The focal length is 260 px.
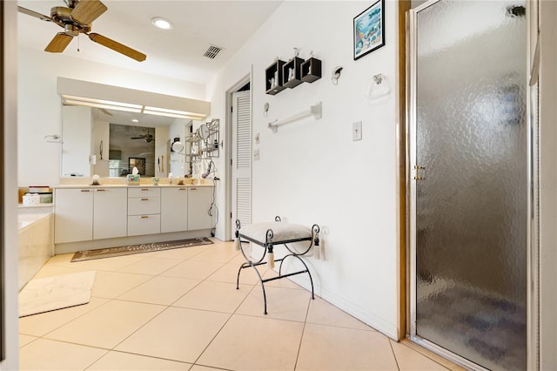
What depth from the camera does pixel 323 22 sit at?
1.92m

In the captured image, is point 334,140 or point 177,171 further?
point 177,171

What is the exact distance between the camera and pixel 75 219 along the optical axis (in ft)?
9.92

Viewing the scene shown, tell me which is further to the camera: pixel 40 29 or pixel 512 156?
pixel 40 29

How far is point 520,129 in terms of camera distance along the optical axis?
1029 millimetres

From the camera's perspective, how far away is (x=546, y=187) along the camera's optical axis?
2.08 feet

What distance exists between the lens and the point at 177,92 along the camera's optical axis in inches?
165

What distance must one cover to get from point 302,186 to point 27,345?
1.86 meters

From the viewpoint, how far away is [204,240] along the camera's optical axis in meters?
3.71

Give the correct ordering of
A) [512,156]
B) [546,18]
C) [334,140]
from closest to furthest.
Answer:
[546,18] < [512,156] < [334,140]

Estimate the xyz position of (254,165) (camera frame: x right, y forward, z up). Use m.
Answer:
(-0.26, 2.85, 0.21)

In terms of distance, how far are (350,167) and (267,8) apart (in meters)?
1.86

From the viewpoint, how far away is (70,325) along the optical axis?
1530 millimetres

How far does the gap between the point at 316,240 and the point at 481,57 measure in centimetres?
136

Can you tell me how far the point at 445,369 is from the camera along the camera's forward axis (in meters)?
1.17

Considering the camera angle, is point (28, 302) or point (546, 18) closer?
point (546, 18)

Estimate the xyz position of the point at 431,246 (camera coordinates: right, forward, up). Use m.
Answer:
(0.78, 1.34, -0.31)

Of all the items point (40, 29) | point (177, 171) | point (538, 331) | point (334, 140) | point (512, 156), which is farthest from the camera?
point (177, 171)

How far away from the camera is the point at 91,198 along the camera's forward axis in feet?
10.2

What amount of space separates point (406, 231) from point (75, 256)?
3372 mm

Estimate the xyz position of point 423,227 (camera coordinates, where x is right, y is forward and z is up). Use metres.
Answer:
(0.76, 1.37, -0.22)

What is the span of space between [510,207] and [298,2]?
7.05 ft

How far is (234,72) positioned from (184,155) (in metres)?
1.60
